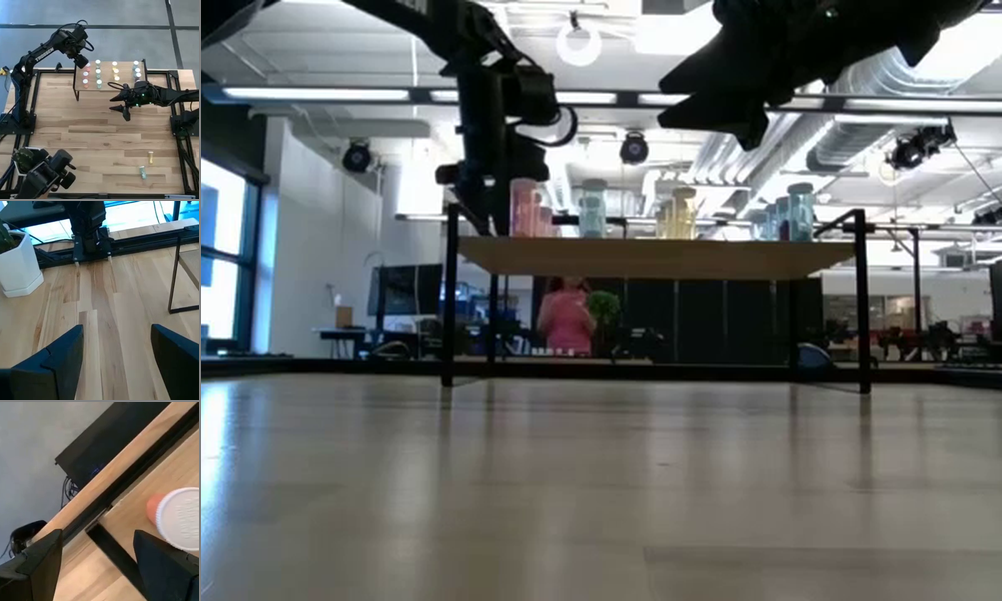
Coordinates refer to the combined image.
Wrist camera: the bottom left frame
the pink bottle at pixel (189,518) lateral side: right
